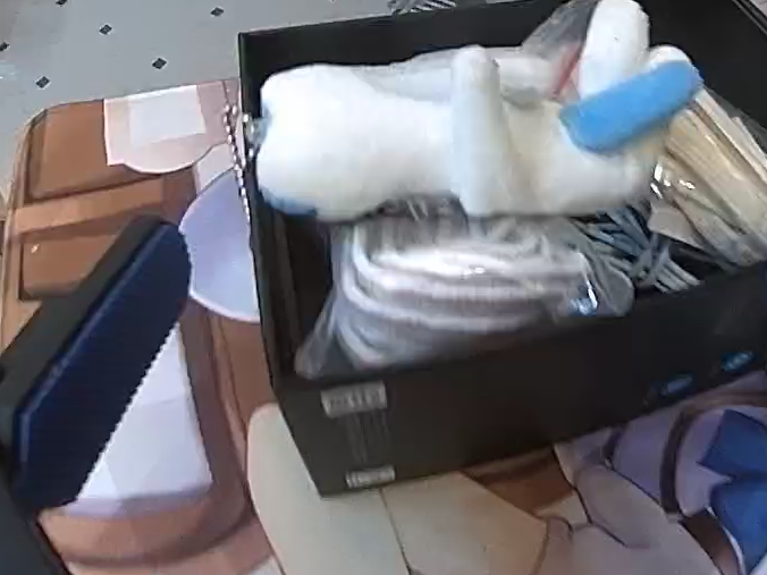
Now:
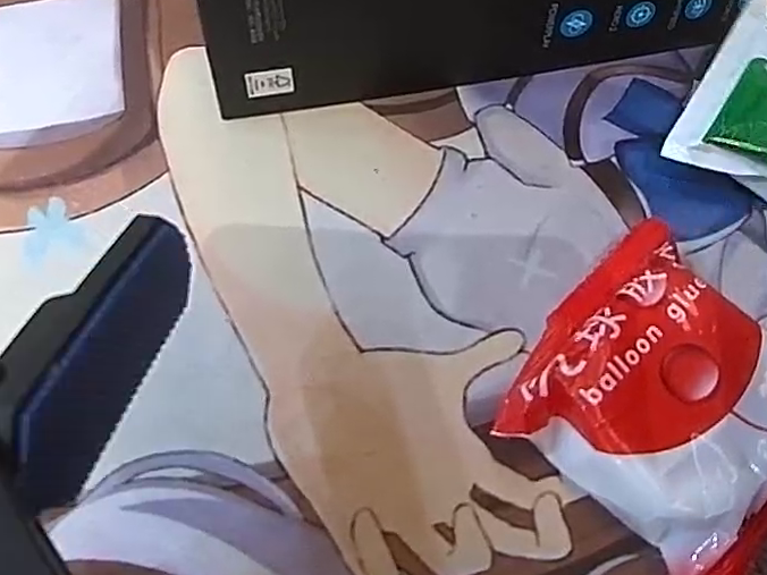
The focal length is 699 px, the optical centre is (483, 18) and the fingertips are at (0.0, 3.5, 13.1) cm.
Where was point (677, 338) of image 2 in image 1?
out of view
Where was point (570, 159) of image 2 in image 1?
[668, 514]
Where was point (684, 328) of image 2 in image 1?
out of view
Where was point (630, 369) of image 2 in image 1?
out of view
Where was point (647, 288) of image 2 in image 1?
out of view
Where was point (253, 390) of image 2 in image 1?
out of view
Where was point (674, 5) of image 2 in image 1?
out of view
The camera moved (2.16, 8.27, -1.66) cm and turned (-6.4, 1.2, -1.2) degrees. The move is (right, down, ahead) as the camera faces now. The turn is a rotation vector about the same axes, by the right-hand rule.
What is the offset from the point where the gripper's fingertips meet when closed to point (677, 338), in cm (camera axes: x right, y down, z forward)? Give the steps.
In image 1: out of view, so can't triangulate
Depth ≈ 12.2 cm
Right of the camera ≈ 3.8 cm
Down from the camera ≈ 6.2 cm
From the fingertips = (right, down, depth) − fingertips = (3.8, 6.2, 12.2) − (0.0, 3.5, 13.1) = (3.8, 2.7, -0.9) cm
Between the fingers? no
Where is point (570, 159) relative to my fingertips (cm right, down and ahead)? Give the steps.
In image 1: (668, 514)
Lens distortion: too large to triangulate
Depth ≈ 18.5 cm
Right of the camera = (x − centre x) × depth / focal length = (570 − 483) × 18.5 / 699 = 2.3 cm
Down from the camera = (y − centre y) × depth / focal length = (159 − 18) × 18.5 / 699 = 3.7 cm
From the fingertips = (right, down, depth) − fingertips = (2.3, 3.7, 18.5) − (0.0, 3.5, 13.1) = (2.3, 0.2, 5.4) cm
Between the fingers? no
